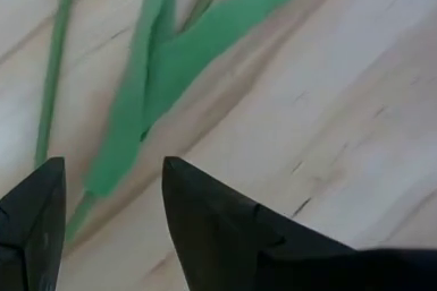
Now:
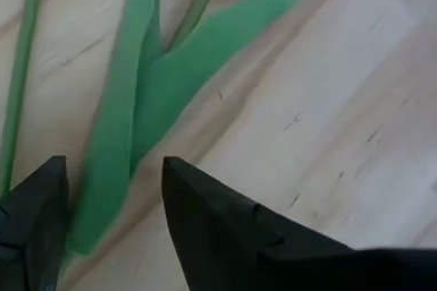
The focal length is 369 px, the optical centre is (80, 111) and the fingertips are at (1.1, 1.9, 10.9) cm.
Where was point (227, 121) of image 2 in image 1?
[238, 96]
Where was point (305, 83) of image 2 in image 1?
[313, 66]
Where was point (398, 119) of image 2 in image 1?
[402, 101]
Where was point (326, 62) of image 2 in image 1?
[334, 48]
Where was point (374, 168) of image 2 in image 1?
[374, 142]
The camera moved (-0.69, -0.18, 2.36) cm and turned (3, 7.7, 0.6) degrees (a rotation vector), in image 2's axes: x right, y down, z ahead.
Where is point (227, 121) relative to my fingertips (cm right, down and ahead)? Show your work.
In image 1: (238, 96)
Lens distortion: small
With the camera's turn undone = (238, 96) rotated by (-3, -7.7, -0.6) degrees = (182, 114)
Parallax in x = 182 - 227 = -45 px
Pixels from centre = 182 - 80 = 102 px
Depth = (focal length * move right - pixels from centre * move ahead) / parallax = (369 * (-0.69) - 102 * 2.36) / (-45) = (-254.61 - 240.72) / (-45) = -495.33 / (-45) = 11.0 cm
Right of the camera = (x - centre x) * depth / focal length = (227 - 80) * 11.0 / 369 = 4.4 cm
Down from the camera = (y - centre y) * depth / focal length = (121 - 111) * 11.0 / 369 = 0.3 cm
Offset = (right, down, depth) - fingertips = (4.4, 0.3, 11.0) - (1.1, 1.9, 10.9) = (3.3, -1.6, 0.1) cm
If I closed now, would that point be between the fingertips? maybe
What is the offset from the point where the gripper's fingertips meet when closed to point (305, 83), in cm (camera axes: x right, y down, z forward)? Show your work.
In image 1: (313, 66)
Lens distortion: small
With the camera's turn undone = (313, 66) rotated by (-3, -7.7, -0.6) degrees = (247, 86)
Parallax in x = 247 - 305 = -58 px
Pixels from centre = 247 - 80 = 167 px
Depth = (focal length * move right - pixels from centre * move ahead) / parallax = (369 * (-0.69) - 167 * 2.36) / (-58) = (-254.61 - 394.12) / (-58) = -648.73 / (-58) = 11.2 cm
Right of the camera = (x - centre x) * depth / focal length = (305 - 80) * 11.2 / 369 = 6.8 cm
Down from the camera = (y - centre y) * depth / focal length = (83 - 111) * 11.2 / 369 = -0.8 cm
Offset = (right, down, depth) - fingertips = (6.8, -0.8, 11.2) - (1.1, 1.9, 10.9) = (5.7, -2.7, 0.3) cm
If I closed now, would that point be between the fingertips? no
